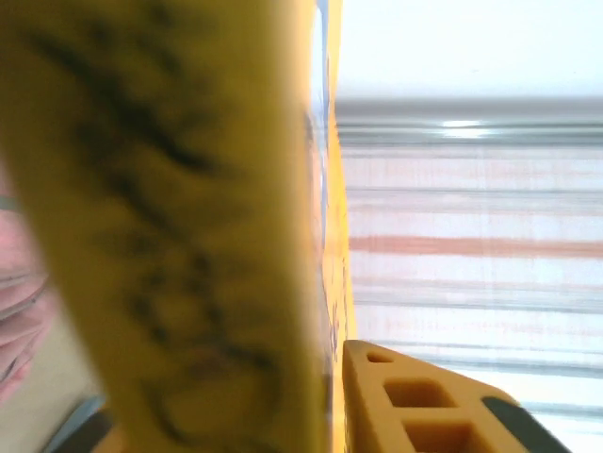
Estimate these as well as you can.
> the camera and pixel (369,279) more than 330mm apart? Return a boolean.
true
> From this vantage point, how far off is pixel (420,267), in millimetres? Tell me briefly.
Around 732mm.
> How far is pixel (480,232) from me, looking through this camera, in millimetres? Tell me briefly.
Maybe 729mm.
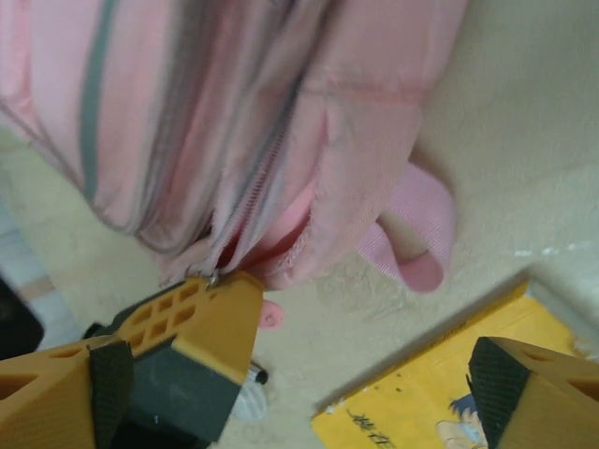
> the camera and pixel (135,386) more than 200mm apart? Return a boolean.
false
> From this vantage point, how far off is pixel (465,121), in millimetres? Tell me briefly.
Around 155mm.
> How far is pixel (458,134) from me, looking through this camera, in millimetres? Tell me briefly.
Maybe 158mm.
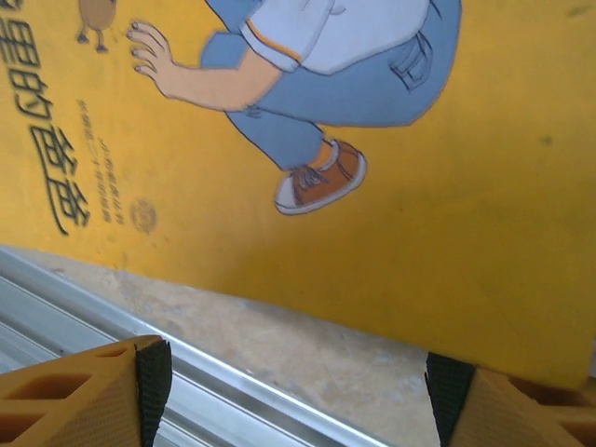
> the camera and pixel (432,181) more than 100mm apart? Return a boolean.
false
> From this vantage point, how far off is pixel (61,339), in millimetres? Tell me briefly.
Around 166mm.
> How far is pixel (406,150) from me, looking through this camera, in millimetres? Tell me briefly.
Maybe 71mm.
